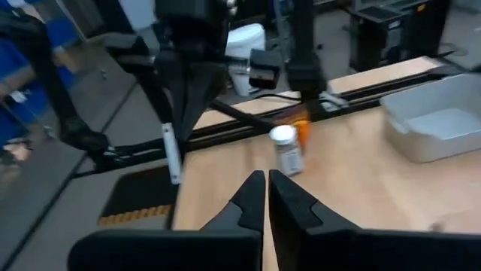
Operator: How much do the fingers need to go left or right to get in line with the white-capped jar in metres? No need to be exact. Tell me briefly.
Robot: Just about 0.07 m to the right.
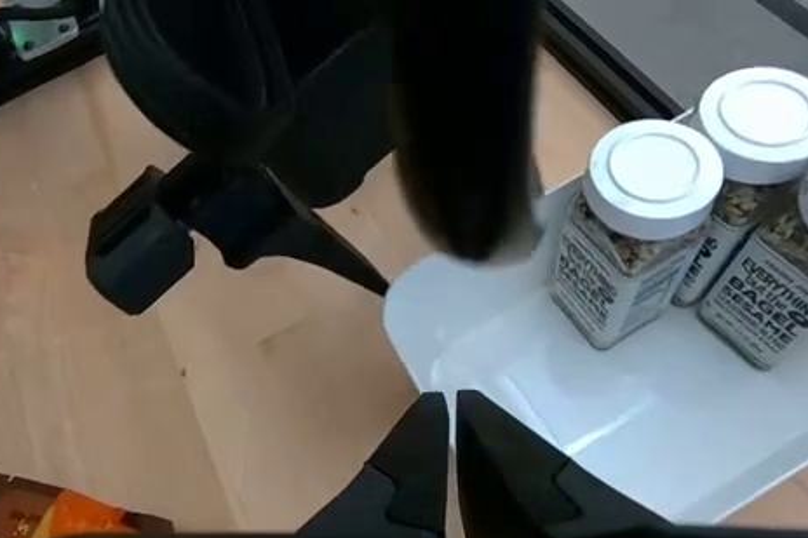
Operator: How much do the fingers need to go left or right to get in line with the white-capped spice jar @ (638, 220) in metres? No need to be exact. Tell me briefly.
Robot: Just about 0.07 m to the right.
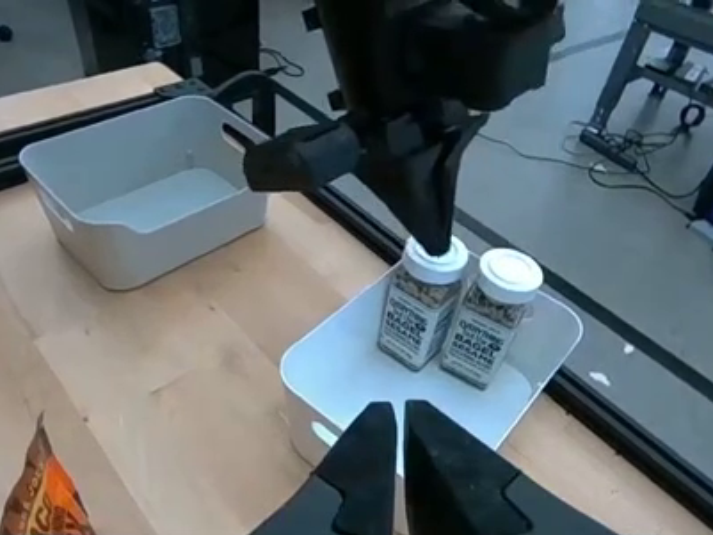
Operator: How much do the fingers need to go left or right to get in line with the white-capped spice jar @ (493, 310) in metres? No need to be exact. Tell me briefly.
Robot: Just about 0.10 m to the right.
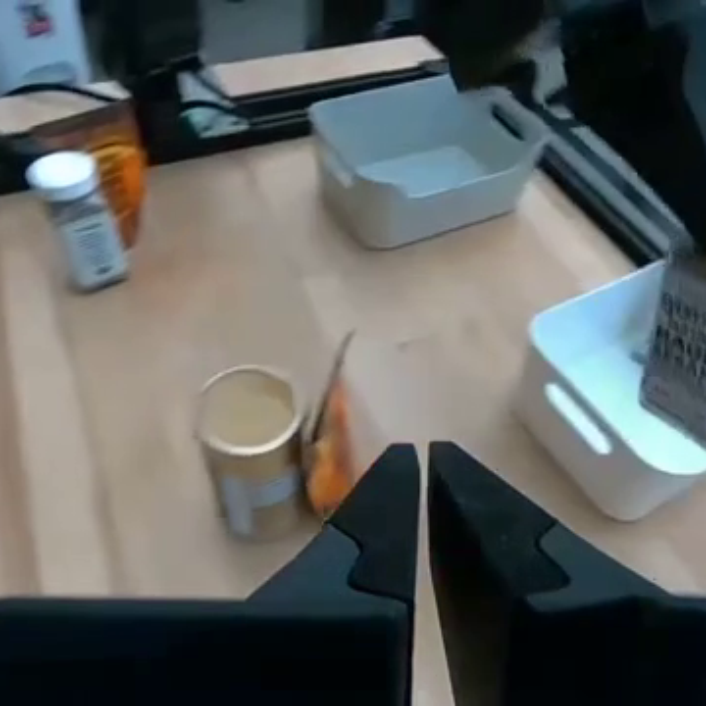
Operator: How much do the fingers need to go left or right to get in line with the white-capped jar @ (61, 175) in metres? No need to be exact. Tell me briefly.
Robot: Just about 0.23 m to the left.
